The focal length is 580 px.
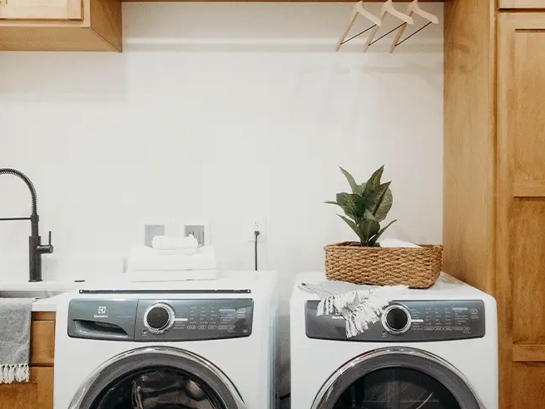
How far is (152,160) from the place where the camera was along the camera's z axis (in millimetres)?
2674

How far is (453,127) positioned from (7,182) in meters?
2.02

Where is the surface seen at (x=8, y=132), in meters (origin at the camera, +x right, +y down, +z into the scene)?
(-1.22, -0.33, 2.66)

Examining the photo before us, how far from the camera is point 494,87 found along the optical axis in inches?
80.0

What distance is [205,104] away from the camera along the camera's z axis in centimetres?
268

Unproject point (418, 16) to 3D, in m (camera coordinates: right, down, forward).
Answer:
(0.64, -0.83, 2.61)

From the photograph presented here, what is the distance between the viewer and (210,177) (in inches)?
105

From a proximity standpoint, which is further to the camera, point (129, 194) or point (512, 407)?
point (129, 194)

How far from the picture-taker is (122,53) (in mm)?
2670

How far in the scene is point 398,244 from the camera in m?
2.09

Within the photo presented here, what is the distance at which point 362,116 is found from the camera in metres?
2.67

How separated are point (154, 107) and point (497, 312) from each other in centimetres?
170

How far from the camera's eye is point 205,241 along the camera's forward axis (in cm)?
259

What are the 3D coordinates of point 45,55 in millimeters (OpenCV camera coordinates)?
(-1042, -679, 2663)

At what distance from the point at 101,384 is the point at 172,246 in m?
0.58

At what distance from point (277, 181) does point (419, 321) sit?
1092 millimetres

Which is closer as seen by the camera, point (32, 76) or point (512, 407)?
point (512, 407)

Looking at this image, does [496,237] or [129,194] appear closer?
[496,237]

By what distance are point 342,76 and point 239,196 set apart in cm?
72

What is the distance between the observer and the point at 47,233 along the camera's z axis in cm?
264

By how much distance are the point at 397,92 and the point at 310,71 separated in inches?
16.0
